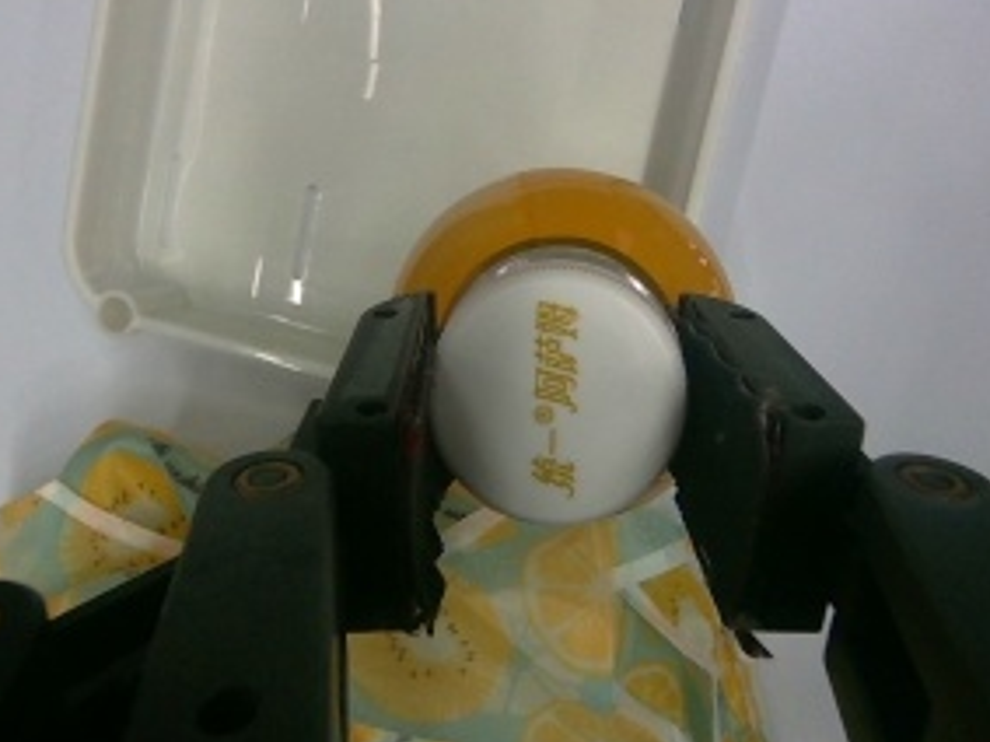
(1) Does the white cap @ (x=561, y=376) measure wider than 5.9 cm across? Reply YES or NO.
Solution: NO.
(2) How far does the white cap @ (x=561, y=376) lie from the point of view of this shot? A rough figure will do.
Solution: Approximately 9 cm.
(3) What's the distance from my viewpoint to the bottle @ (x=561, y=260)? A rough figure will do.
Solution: Approximately 9 cm.
